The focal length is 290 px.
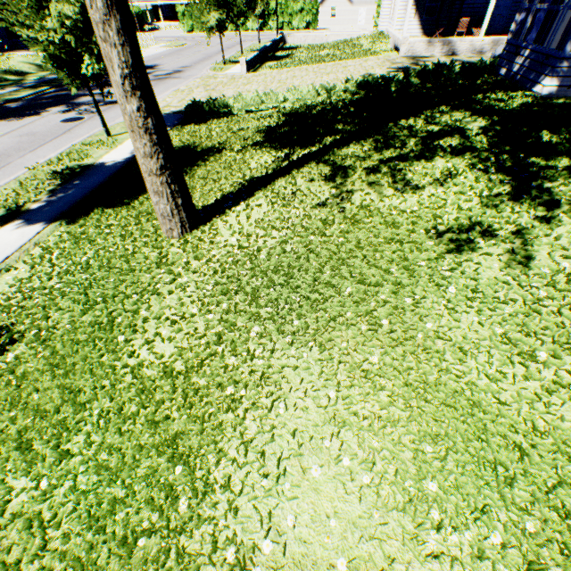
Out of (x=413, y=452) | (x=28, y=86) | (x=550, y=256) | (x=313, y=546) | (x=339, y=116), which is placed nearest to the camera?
(x=313, y=546)

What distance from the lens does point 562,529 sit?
7.11 ft

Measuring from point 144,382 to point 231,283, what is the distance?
1924mm

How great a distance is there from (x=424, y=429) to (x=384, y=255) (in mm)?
2664

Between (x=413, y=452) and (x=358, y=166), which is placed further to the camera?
(x=358, y=166)

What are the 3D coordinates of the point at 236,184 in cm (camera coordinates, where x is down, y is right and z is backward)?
(-270, -130, -762)

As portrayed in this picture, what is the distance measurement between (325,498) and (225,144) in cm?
1064

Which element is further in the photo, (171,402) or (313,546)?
(171,402)

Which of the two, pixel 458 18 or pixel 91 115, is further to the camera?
pixel 458 18

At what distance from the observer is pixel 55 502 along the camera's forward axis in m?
2.84

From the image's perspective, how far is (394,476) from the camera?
260cm

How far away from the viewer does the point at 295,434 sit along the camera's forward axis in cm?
300

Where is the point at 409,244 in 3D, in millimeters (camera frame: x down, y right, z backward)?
(-677, 2059, -4758)

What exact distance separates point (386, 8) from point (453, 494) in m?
35.2

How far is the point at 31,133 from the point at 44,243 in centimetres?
1023

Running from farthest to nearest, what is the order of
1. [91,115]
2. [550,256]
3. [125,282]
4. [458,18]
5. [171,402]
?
[458,18] > [91,115] > [125,282] > [550,256] > [171,402]

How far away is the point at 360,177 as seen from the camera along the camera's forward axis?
6.60 m

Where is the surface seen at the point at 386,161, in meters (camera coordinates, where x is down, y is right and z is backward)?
(-3.08, 2.51, -7.07)

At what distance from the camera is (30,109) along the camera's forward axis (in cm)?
1579

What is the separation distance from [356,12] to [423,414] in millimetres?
68805

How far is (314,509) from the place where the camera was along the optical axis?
8.32 feet

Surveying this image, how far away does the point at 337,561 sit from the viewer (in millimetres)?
2232

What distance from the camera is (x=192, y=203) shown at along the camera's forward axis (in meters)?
5.95
